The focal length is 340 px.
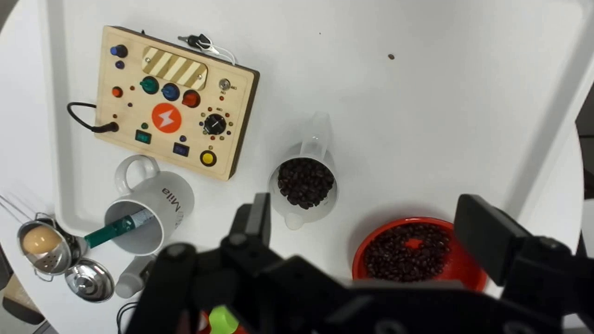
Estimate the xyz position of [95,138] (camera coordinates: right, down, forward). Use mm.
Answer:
(-293, -42, 499)

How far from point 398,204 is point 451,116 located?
133mm

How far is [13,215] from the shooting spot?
0.571 meters

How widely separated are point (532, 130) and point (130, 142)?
509 mm

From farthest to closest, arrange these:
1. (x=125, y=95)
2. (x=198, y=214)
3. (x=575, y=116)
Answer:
(x=198, y=214) → (x=125, y=95) → (x=575, y=116)

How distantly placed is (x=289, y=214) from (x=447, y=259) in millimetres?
226

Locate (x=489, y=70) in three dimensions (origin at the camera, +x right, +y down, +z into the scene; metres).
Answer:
(0.224, -0.112, 0.396)

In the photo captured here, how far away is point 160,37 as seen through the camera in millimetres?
438

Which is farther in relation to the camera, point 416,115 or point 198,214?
point 198,214

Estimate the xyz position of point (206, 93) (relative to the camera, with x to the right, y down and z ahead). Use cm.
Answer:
(-11.1, -9.1, 42.4)

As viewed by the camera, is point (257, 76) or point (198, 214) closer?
point (257, 76)

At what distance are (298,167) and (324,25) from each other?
173 millimetres

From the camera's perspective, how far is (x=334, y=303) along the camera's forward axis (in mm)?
82

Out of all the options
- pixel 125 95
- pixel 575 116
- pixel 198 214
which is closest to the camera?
pixel 575 116

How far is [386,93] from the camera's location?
42.1cm

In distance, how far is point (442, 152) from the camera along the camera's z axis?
43.5 cm

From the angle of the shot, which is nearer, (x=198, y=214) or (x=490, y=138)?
(x=490, y=138)

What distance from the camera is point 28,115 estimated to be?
504 millimetres

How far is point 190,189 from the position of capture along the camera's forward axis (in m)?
0.503

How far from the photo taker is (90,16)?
1.450 feet

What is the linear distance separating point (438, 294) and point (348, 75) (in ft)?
1.181

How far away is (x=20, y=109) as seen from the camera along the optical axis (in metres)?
0.503

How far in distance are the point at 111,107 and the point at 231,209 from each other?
0.212 m
